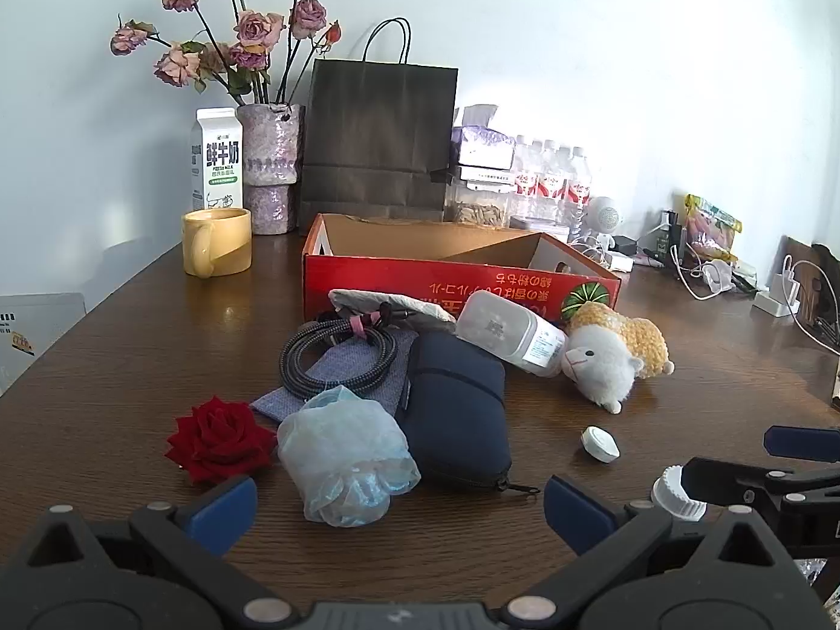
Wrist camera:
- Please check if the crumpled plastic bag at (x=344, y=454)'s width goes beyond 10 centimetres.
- nope
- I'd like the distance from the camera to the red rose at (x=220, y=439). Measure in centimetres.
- approx. 22.7 centimetres
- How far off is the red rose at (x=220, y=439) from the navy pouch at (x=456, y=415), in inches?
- approx. 5.3 inches
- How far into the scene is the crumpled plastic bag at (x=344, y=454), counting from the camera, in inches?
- approx. 8.1 inches
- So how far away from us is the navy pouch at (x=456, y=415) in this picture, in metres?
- approx. 0.264 metres
